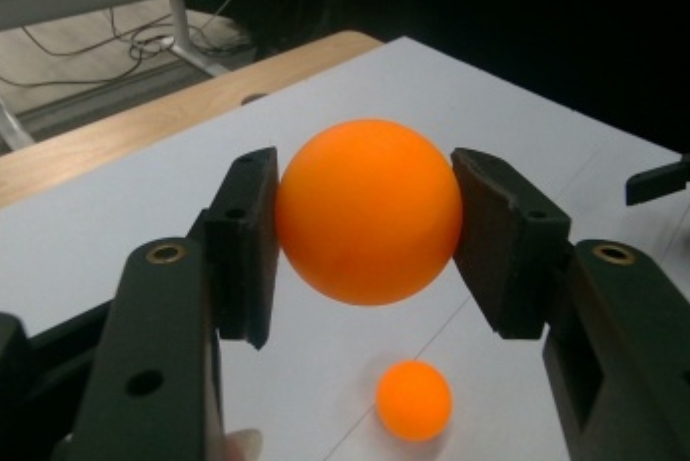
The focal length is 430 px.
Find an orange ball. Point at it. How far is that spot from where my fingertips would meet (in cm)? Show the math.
Where the fingertips would meet: pixel (356, 203), depth ≈ 10.8 cm
Orange ball: pixel (415, 396), depth ≈ 21.7 cm
Forward = object depth − fingertip depth = 21.7 − 10.8 = 10.9 cm
Right of the fingertips ≈ 3.5 cm
Down from the fingertips ≈ 9.2 cm
Straight-line distance = √(forward² + right² + down²) = √(10.9² + 3.5² + 9.2²) = 14.7 cm
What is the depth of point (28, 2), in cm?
146.5
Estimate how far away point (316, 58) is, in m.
0.603
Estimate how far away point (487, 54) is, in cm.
128.3
